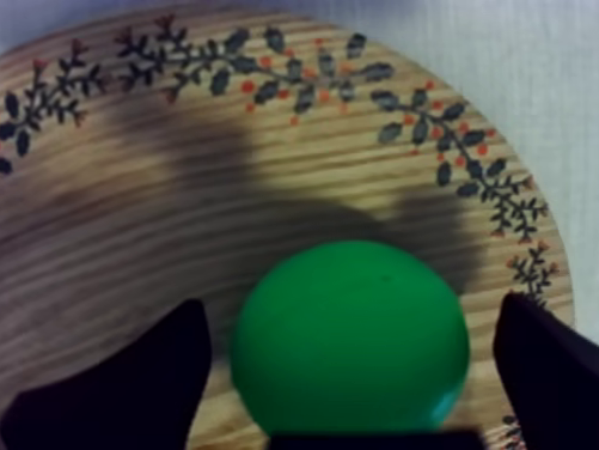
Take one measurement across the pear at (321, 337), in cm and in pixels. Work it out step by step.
True span ≈ 6.2 cm
Endpoints: (234, 339), (468, 334)
Span in pixels = √((468 - 234)² + (339 - 334)²) = 234 px
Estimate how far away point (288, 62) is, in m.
0.137
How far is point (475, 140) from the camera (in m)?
0.162
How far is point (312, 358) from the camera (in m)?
0.107
